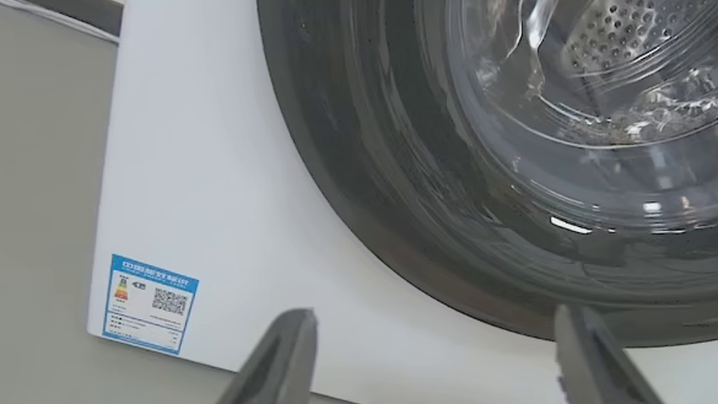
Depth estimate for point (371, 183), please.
approximately 0.398 meters

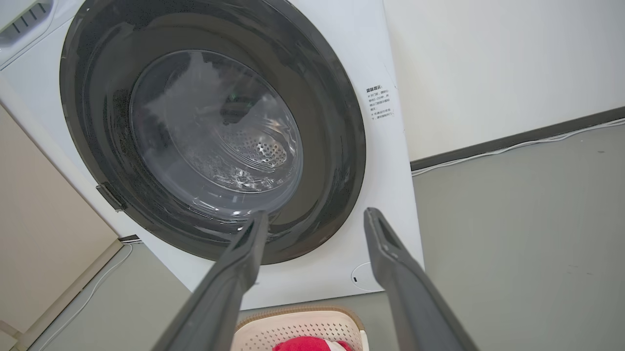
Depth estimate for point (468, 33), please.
approximately 0.625 meters

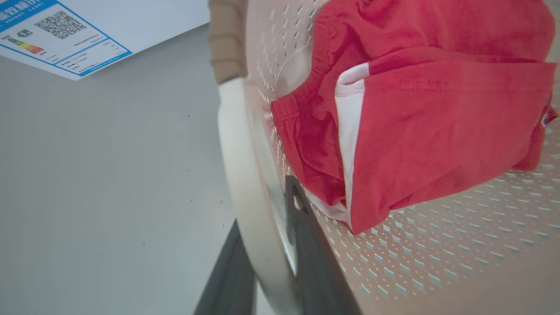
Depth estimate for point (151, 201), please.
approximately 0.240 meters

